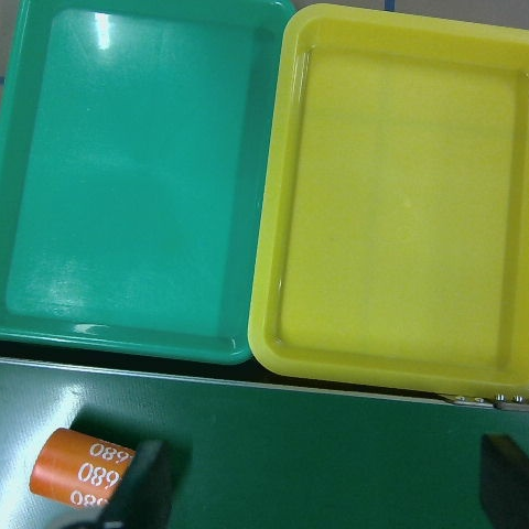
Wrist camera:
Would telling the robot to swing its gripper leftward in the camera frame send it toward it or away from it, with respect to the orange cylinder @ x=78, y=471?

Toward it.

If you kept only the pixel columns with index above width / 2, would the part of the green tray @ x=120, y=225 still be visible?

No.

